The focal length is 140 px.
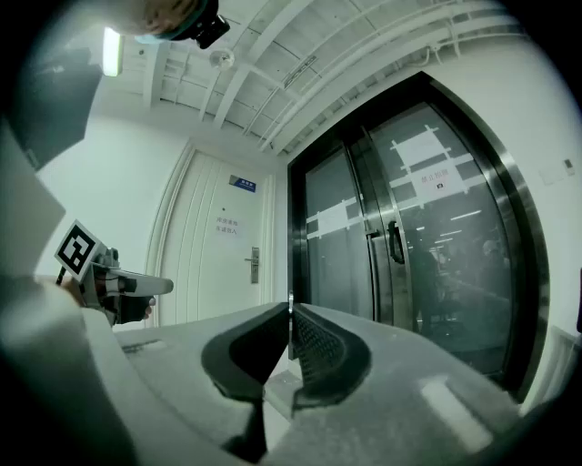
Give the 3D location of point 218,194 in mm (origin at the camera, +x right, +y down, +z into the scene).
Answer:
(-653, -324, 1109)

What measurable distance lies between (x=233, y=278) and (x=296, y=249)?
2.246 ft

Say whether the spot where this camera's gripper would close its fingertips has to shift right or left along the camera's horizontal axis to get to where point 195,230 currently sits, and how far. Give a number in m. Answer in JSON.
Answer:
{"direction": "left", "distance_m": 0.746}

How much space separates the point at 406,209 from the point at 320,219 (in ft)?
2.49

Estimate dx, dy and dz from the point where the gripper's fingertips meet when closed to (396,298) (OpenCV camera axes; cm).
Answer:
(64.3, 36.6, 56.1)

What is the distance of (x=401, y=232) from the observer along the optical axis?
69.9 centimetres

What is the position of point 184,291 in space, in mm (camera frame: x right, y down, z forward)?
(-779, 440, 785)

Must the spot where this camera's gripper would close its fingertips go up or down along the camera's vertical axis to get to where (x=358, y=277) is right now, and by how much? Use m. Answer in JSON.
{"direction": "down", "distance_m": 0.289}

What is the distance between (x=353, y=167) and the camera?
108.0 centimetres

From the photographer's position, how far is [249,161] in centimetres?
135.8

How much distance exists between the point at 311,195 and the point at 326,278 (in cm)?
90.5

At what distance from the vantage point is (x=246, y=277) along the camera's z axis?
1125 millimetres

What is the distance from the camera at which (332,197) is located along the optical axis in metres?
1.27

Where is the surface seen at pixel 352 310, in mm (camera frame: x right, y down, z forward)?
(449, 599, 889)

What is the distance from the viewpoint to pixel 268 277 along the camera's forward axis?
3.965 feet

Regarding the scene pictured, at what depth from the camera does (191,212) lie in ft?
3.06

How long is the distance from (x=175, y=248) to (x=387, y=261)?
57.78 inches

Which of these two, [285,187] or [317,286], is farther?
[285,187]

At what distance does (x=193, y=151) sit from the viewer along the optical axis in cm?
96.8

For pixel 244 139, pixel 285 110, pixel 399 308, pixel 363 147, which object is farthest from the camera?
pixel 244 139

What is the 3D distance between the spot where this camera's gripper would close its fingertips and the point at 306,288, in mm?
1310

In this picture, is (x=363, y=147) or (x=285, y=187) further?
(x=285, y=187)

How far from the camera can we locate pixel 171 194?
814 millimetres

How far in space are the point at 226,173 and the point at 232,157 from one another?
19.8 cm

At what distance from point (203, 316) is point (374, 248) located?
133.7 centimetres

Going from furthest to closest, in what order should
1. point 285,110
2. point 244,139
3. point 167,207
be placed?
point 244,139
point 285,110
point 167,207

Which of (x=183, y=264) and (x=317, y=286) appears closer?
(x=183, y=264)
